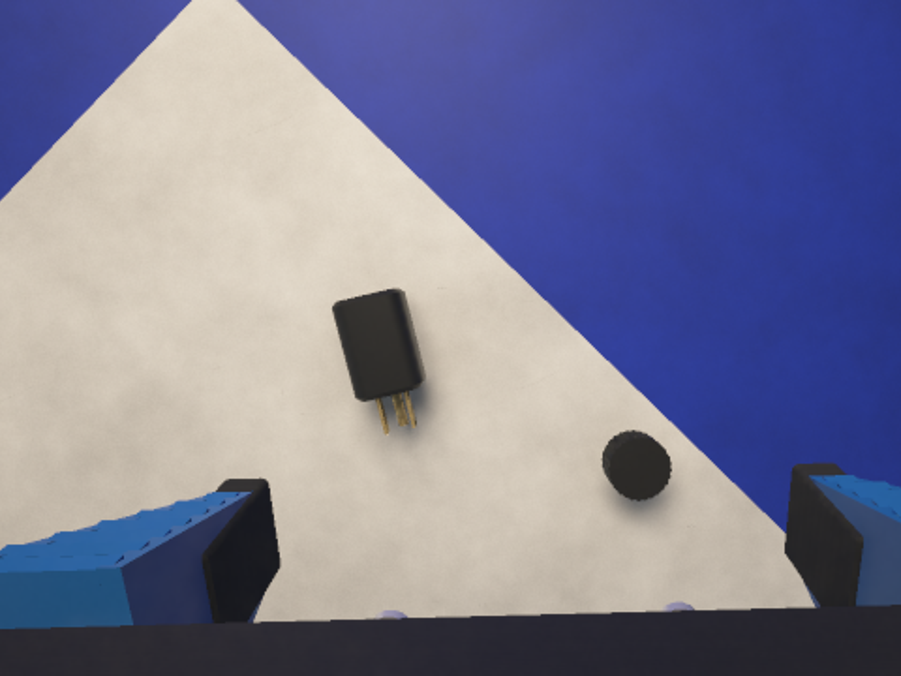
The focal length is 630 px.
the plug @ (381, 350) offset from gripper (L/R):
0.062 m left
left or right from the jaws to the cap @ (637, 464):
Right
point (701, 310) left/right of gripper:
Right
